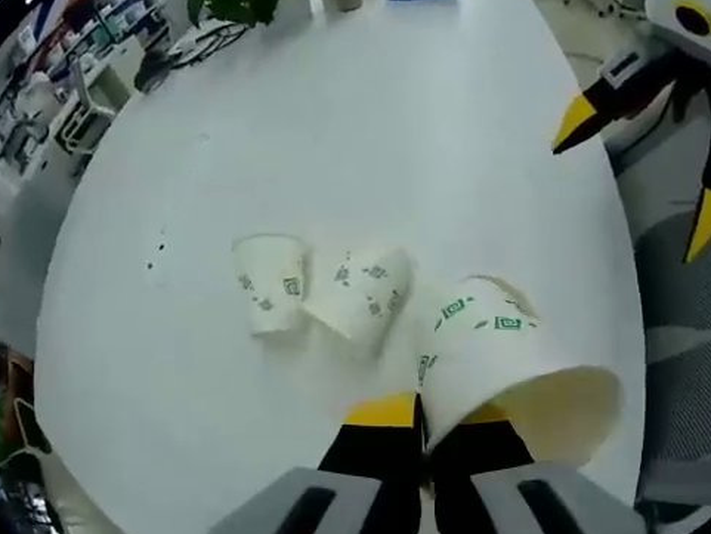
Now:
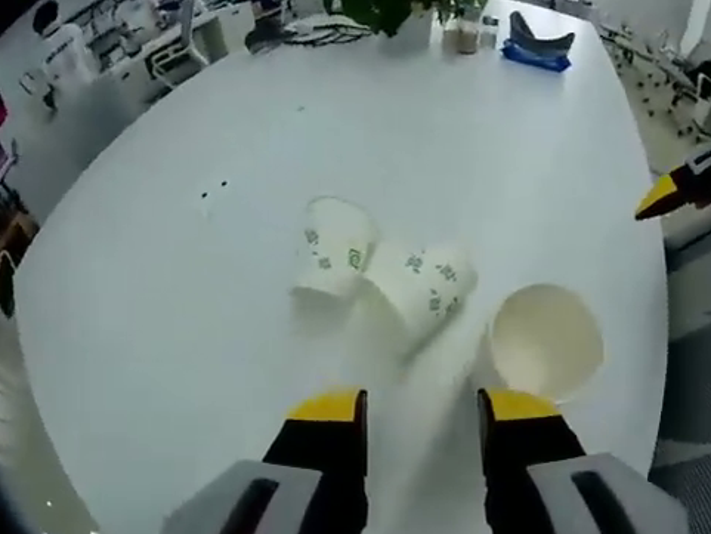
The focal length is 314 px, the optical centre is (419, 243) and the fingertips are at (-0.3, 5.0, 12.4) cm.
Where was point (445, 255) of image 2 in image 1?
[370, 257]
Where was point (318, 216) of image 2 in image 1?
[245, 260]
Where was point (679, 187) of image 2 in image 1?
[598, 109]
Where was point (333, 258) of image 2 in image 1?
[272, 297]
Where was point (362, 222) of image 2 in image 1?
[289, 249]
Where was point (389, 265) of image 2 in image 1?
[325, 282]
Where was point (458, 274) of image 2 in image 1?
[389, 268]
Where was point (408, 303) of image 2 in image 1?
[349, 318]
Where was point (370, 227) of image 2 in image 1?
[298, 248]
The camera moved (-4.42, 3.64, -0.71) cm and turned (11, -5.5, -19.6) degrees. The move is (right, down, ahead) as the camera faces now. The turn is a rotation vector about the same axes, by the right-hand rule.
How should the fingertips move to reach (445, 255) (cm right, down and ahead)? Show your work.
In image 1: (370, 257)
Lens distortion: small
With the camera's turn undone = (370, 257) rotated by (-11, 5.5, 19.6) degrees = (387, 304)
Parallax in x = 387 - 445 = -58 px
Pixels from centre = 387 - 419 = -32 px
Depth = (focal length · move right - pixels from centre · move ahead) / parallax = (314 · (-4.42) - (-32) · (-0.71)) / (-58) = (-1387.88 - 22.72) / (-58) = -1410.6 / (-58) = 24.3 cm
Right of the camera = (x - centre x) · depth / focal length = (445 - 419) · 24.3 / 314 = 2.0 cm
Down from the camera = (y - centre y) · depth / focal length = (255 - 243) · 24.3 / 314 = 0.9 cm
Offset = (right, down, depth) - fingertips = (2.0, 0.9, 24.3) - (-0.3, 5.0, 12.4) = (2.3, -4.1, 11.9) cm
Would the fingertips close on that exact spot? no
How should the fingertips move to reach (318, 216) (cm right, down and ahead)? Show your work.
In image 1: (245, 260)
Lens distortion: too large to triangulate
Depth ≈ 25.8 cm
Right of the camera ≈ -8.6 cm
Down from the camera ≈ -2.3 cm
Offset = (right, down, depth) - fingertips = (-8.6, -2.3, 25.8) - (-0.3, 5.0, 12.4) = (-8.3, -7.3, 13.4) cm
Would the fingertips close on that exact spot? no
